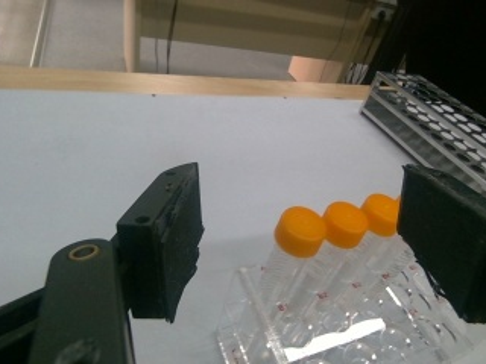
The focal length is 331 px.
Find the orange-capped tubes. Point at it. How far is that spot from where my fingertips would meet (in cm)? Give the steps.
Where the fingertips would meet: pixel (296, 187), depth ≈ 11.2 cm
Orange-capped tubes: pixel (299, 231), depth ≈ 13.8 cm
Ahead = object depth - fingertip depth = 13.8 - 11.2 = 2.6 cm
Right of the fingertips ≈ 0.4 cm
Down from the fingertips ≈ 1.9 cm
Total distance = sqrt(ahead^2 + right^2 + down^2) = sqrt(2.6^2 + 0.4^2 + 1.9^2) = 3.2 cm
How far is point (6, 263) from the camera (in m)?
0.216
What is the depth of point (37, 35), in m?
1.966
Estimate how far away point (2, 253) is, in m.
0.220
